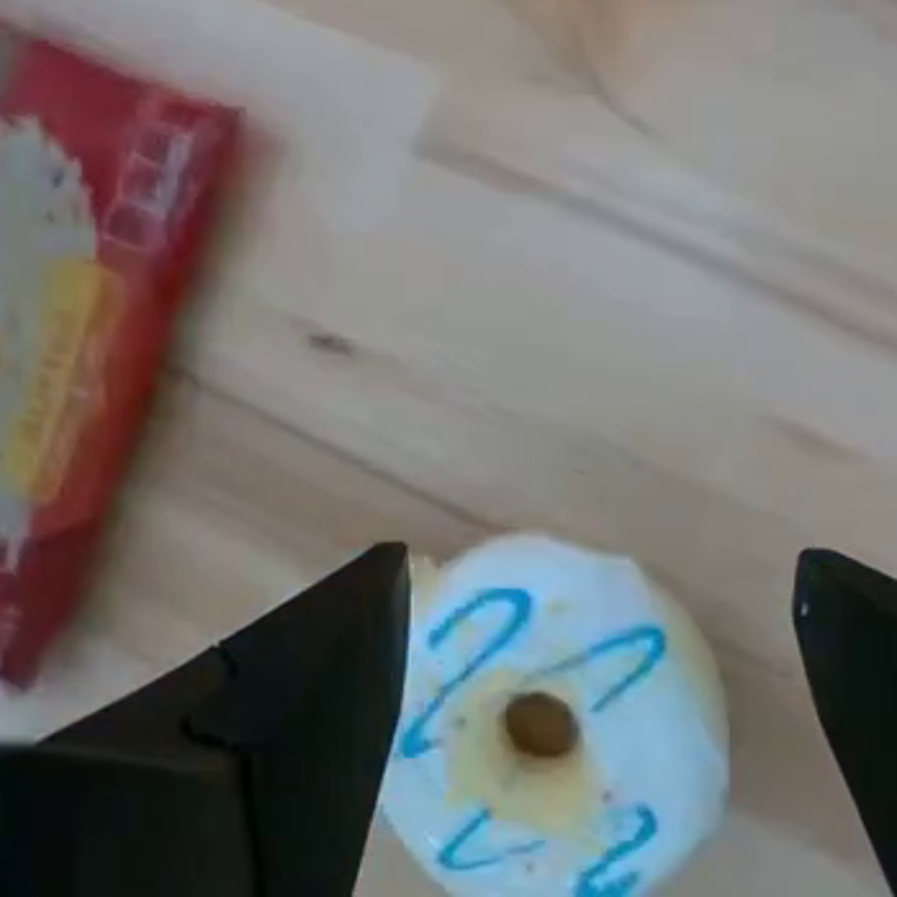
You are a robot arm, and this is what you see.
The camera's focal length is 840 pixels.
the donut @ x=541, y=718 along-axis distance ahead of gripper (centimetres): 5.6
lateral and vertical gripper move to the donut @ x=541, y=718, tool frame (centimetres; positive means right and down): (-0.8, 6.8)
